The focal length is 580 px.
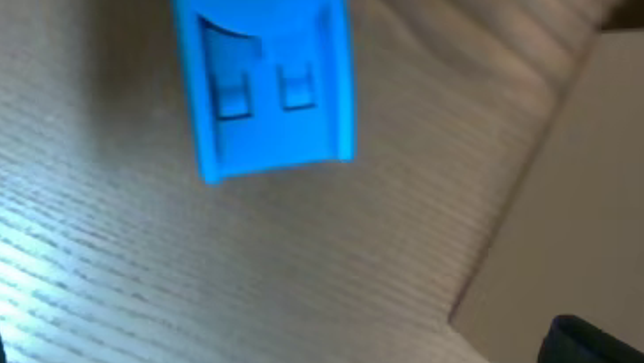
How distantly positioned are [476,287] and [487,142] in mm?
58

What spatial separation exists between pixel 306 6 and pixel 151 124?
66mm

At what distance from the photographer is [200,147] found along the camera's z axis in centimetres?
17.7

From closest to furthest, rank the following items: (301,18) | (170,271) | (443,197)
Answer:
(301,18) < (170,271) < (443,197)

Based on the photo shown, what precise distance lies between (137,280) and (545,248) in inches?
5.74

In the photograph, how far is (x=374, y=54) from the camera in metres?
0.21

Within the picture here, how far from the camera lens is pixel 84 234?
0.19 m

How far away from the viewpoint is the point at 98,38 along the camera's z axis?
0.589 feet

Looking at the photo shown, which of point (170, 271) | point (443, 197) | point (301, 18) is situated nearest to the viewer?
point (301, 18)

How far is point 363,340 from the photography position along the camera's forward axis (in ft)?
0.77

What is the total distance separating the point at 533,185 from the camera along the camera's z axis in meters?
0.23

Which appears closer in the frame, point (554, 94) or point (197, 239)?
point (197, 239)

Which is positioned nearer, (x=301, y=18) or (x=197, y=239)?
(x=301, y=18)

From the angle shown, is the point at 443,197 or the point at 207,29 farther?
the point at 443,197

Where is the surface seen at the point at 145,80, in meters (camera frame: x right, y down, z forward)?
(-0.059, -0.034, 0.187)

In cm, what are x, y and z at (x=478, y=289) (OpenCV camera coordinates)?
(6.1, 4.2, 23.6)

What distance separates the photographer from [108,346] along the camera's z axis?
20.4cm

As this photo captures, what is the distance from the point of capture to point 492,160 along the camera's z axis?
0.23 metres

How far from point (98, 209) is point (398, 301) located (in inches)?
4.79

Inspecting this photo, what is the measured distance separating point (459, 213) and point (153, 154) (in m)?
0.12

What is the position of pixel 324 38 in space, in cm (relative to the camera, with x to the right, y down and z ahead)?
(0.1, -4.6, 18.3)

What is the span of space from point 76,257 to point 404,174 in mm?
123

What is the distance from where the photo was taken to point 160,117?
0.628 feet
